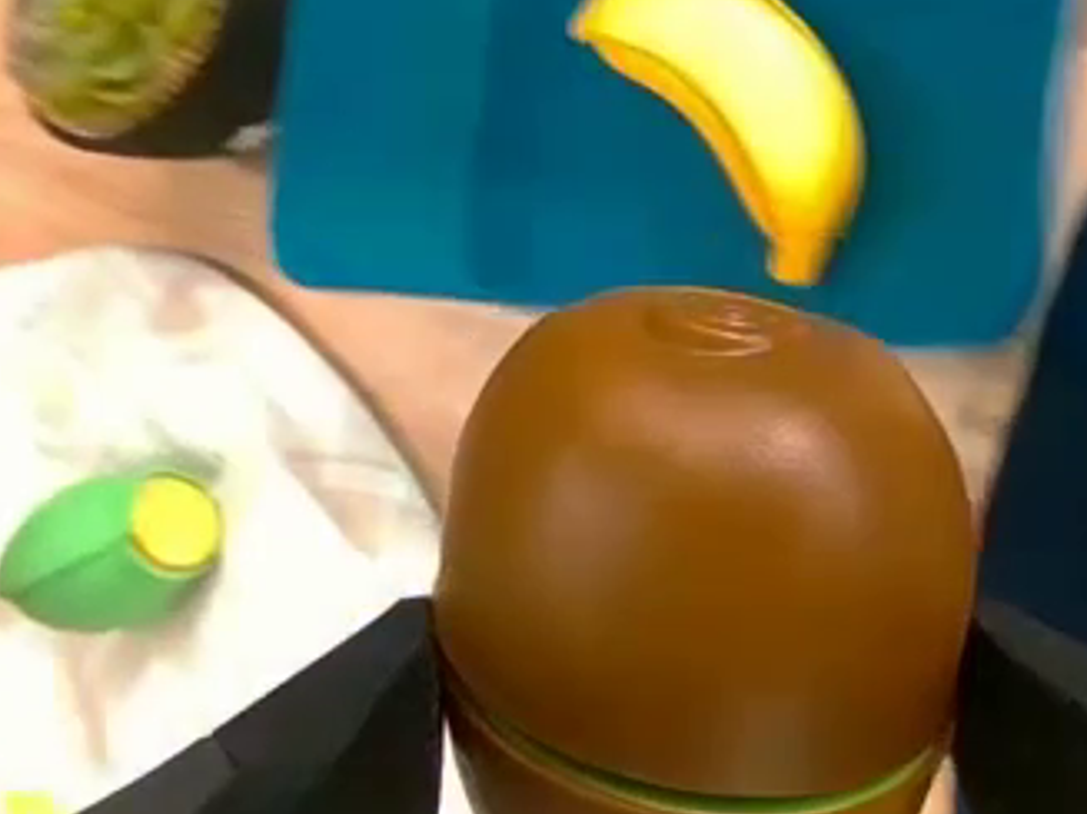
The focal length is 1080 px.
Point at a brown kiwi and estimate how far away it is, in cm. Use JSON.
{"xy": [706, 659], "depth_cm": 8.4}
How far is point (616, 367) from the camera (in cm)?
9.1
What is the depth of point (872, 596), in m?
0.085
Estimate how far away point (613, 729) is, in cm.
8.7
